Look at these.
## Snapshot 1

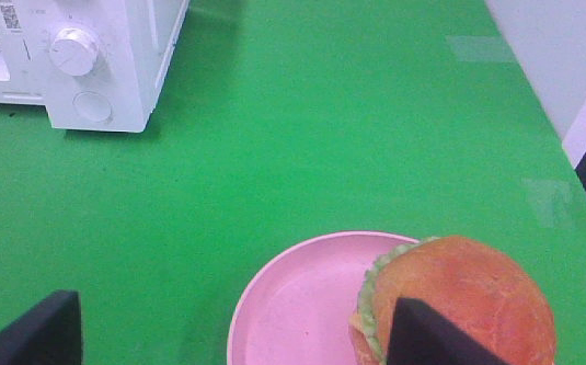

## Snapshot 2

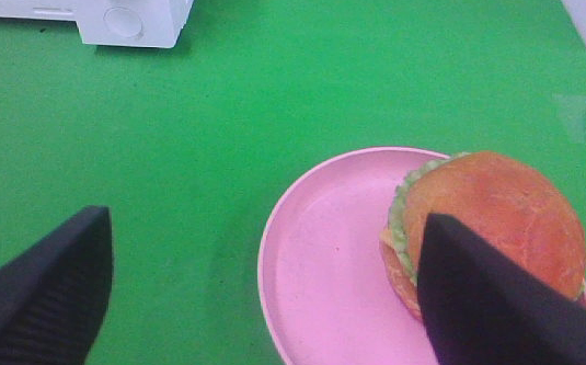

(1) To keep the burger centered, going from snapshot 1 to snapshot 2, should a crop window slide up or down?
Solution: up
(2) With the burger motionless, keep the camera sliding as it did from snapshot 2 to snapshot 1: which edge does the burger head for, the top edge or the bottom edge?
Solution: the bottom edge
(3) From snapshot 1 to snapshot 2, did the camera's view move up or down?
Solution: down
